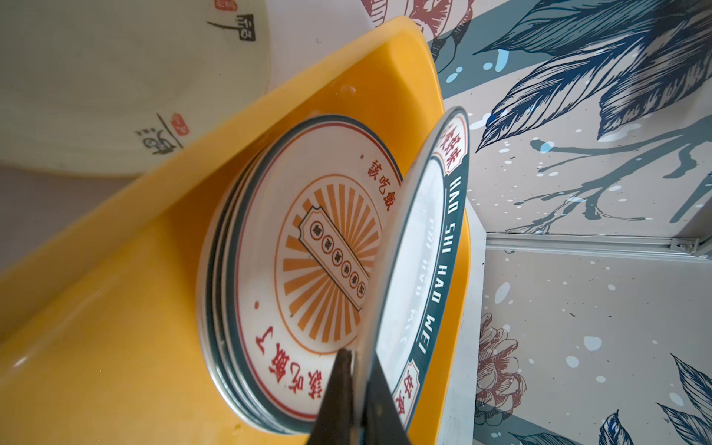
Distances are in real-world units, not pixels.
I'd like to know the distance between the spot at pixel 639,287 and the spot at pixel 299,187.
83.5 centimetres
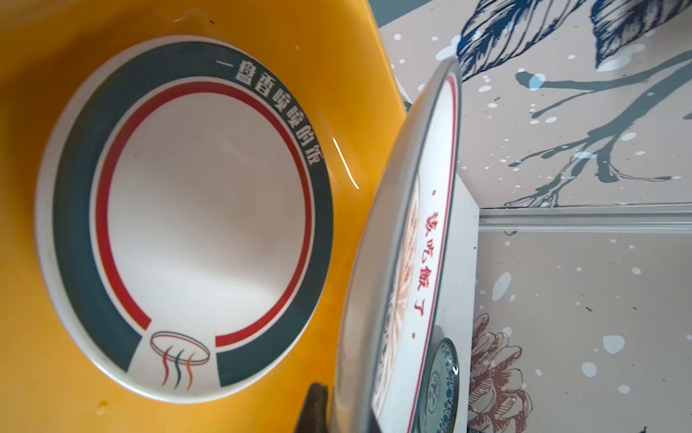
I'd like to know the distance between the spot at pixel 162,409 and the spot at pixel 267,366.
5.6 centimetres
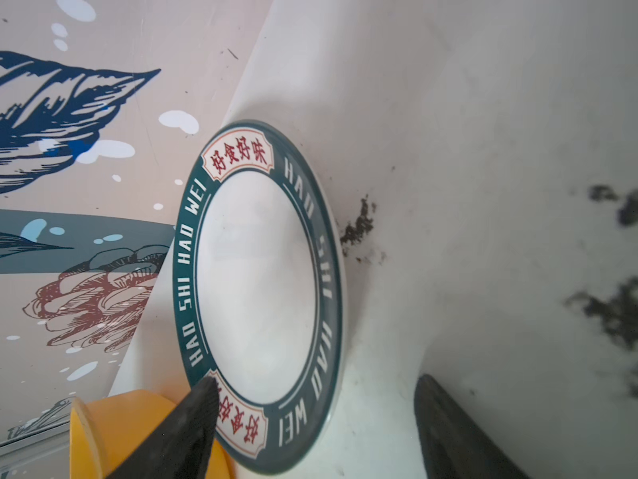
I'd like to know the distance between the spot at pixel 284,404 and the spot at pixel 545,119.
15.5 centimetres
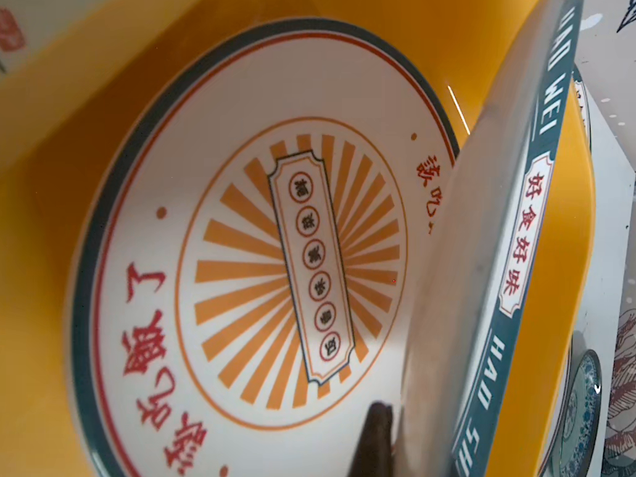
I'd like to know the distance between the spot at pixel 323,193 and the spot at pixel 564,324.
17.0 centimetres
